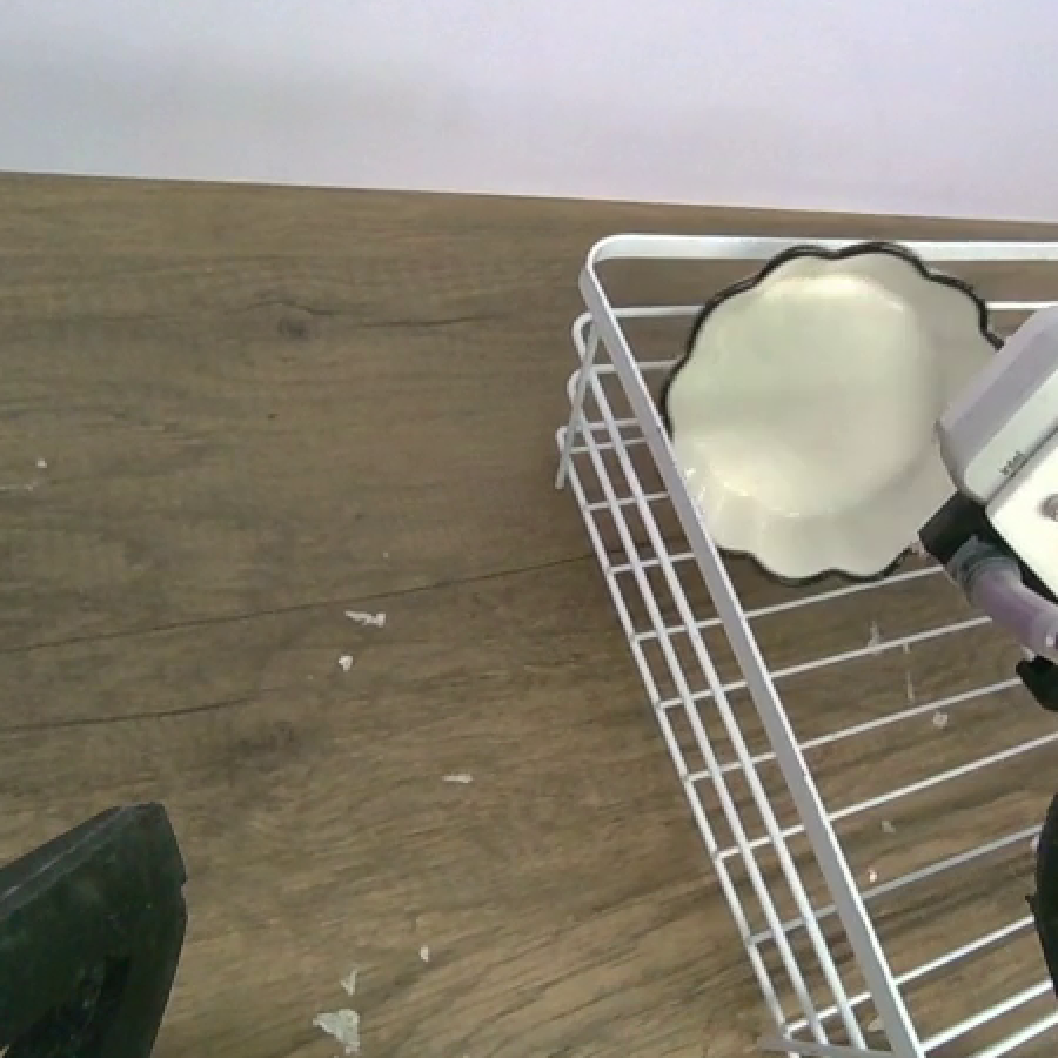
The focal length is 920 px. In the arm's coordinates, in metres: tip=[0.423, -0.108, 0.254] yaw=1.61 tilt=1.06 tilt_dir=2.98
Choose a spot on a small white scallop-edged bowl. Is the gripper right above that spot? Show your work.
Small white scallop-edged bowl: at (819, 372)
Going straight down, the gripper lands at: (355, 1042)
Offset right in the picture ≈ 0.150 m
Offset up in the picture ≈ 0.245 m
Picture right, in the arm's axes = (cos(yaw), sin(yaw)) = (cos(1.61), sin(1.61)) = (-0.039, 0.999)
Picture up, in the arm's axes = (-sin(yaw), cos(yaw)) = (-0.999, -0.039)
Move = offset right * picture right + offset up * picture up = 0.150 * (-0.039, 0.999) + 0.245 * (-0.999, -0.039) = (-0.251, 0.140) m
Target = tip + move = (0.423, -0.108) + (-0.251, 0.140) = (0.172, 0.032) m
Distance to move = sqrt((-0.251)^2 + 0.140^2) = 0.287 m
Lined up (within 0.02 m)? 0.287 >= 0.02, so no
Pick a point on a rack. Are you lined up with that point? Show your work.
Rack: at (866, 760)
Going straight down, the gripper lands at: (355, 1042)
Offset right in the picture ≈ 0.202 m
Offset up in the picture ≈ 0.111 m
Picture right, in the arm's axes = (cos(yaw), sin(yaw)) = (cos(1.61), sin(1.61)) = (-0.039, 0.999)
Picture up, in the arm's axes = (-sin(yaw), cos(yaw)) = (-0.999, -0.039)
Move = offset right * picture right + offset up * picture up = 0.202 * (-0.039, 0.999) + 0.111 * (-0.999, -0.039) = (-0.119, 0.197) m
Target = tip + move = (0.423, -0.108) + (-0.119, 0.197) = (0.304, 0.089) m
Distance to move = sqrt((-0.119)^2 + 0.197^2) = 0.230 m
Lined up (within 0.02 m)? 0.230 >= 0.02, so no
